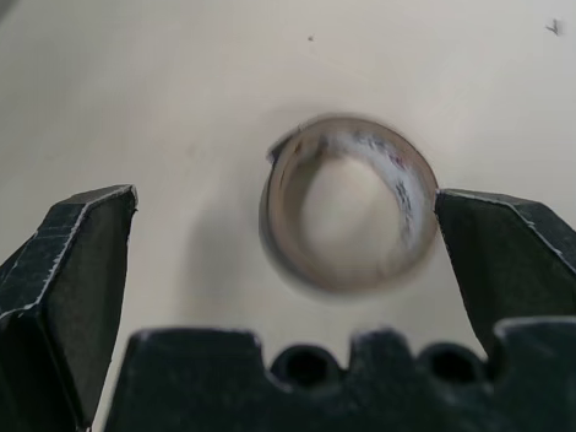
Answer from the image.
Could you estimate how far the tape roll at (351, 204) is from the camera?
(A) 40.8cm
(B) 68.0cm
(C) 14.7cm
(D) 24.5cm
(C)
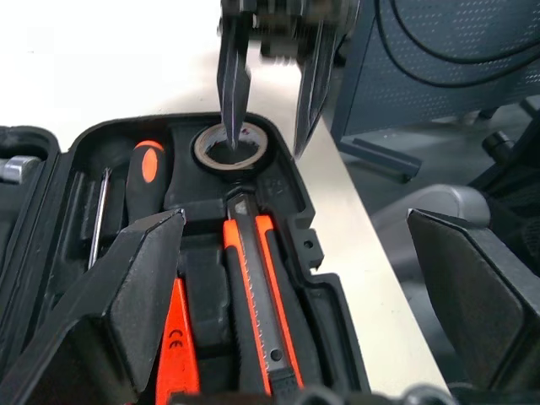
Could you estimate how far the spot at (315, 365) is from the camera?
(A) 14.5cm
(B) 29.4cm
(A)
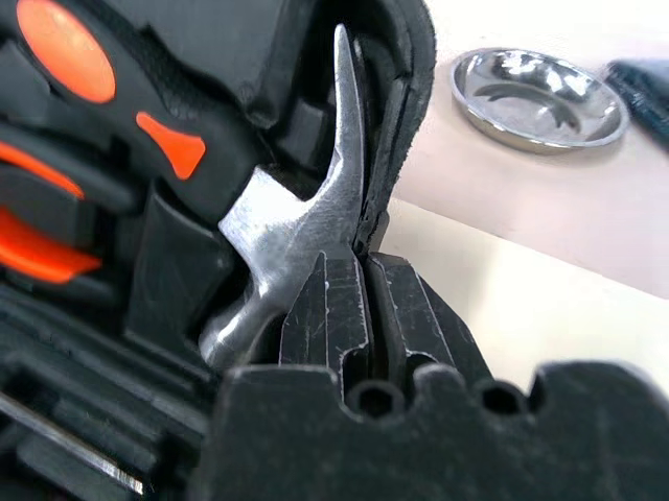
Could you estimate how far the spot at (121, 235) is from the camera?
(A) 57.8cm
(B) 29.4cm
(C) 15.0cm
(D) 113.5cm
(C)
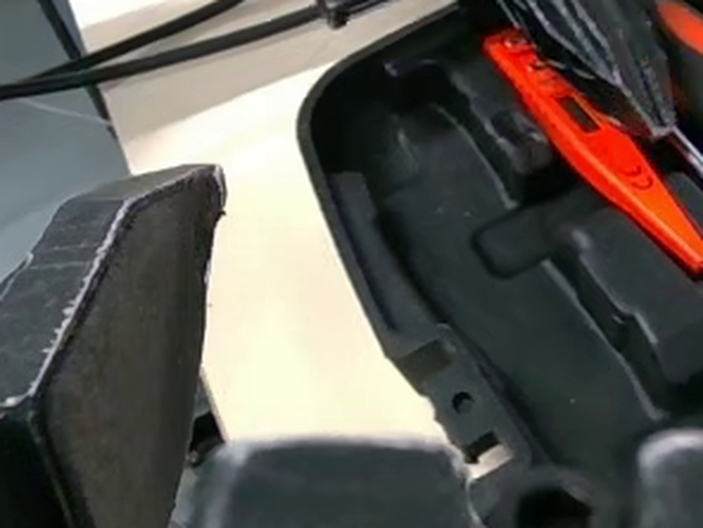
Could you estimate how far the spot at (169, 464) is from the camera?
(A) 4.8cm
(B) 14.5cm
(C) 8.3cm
(C)
